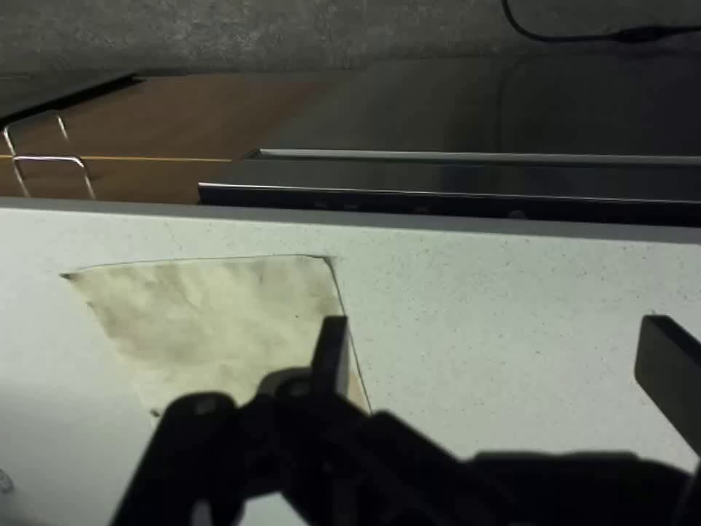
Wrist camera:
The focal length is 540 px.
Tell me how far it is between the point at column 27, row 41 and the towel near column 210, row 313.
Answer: 1.403 meters
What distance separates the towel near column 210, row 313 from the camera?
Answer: 0.552 meters
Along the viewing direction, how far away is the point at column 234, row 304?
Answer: 0.535 meters
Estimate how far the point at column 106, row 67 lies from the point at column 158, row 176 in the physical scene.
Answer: 1.047 meters
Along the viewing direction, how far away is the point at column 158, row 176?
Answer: 0.637 meters
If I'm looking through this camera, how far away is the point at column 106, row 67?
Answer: 1.491 meters
